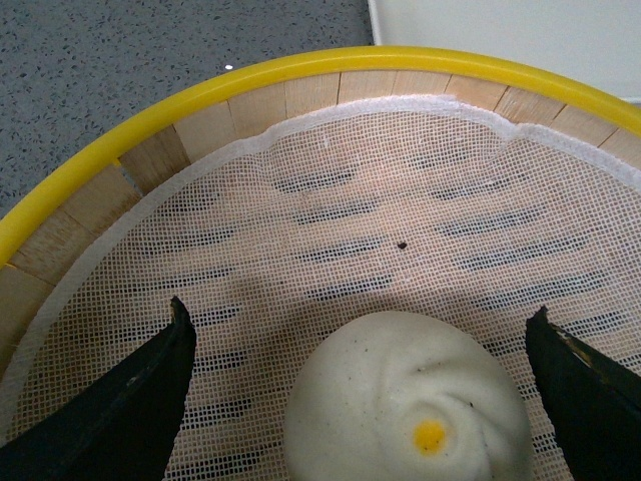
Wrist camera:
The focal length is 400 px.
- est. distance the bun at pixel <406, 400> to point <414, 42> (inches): 7.7
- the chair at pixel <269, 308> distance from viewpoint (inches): Chair not found
